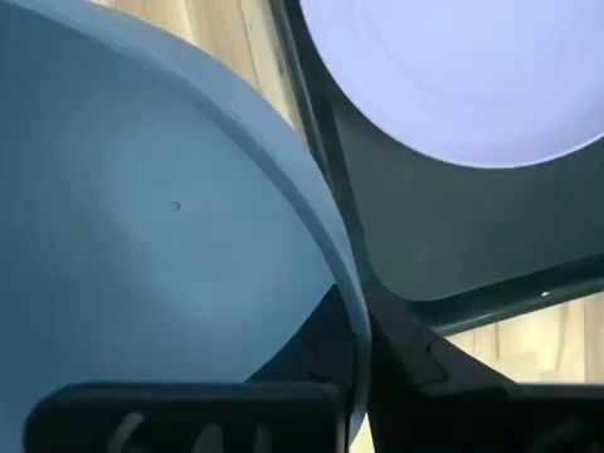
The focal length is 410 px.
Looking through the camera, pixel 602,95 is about 0.259 m away.
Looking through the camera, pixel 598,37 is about 0.255 m away.
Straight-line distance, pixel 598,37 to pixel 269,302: 0.276 m.
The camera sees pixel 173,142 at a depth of 0.120 m.
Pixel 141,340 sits 0.146 m from the camera.
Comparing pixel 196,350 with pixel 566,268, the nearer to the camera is pixel 196,350.
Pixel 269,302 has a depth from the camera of 0.133 m.
